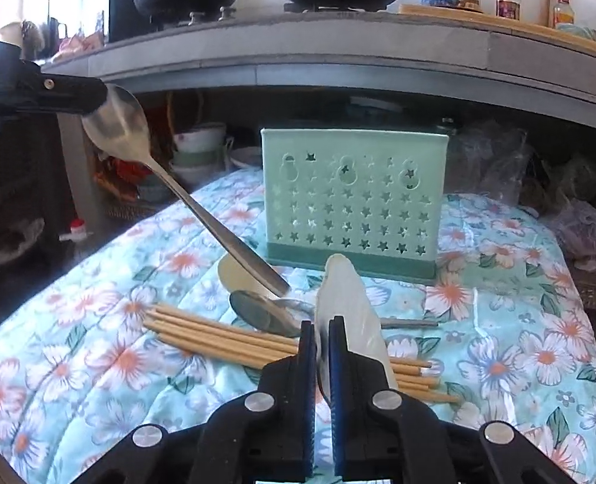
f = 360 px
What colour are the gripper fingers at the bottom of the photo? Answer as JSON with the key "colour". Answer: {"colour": "black"}
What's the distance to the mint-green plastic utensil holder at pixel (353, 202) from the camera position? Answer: 34.0 cm
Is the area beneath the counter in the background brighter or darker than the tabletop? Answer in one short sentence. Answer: The area beneath the counter is darker than the tabletop.
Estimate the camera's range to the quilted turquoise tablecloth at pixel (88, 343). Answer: 26.0 cm
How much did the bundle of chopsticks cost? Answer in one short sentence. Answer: The photo can't tell us what the chopsticks cost.
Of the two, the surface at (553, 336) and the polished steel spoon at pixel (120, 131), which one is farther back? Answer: the surface at (553, 336)
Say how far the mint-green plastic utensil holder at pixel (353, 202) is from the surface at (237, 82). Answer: 38.9 cm
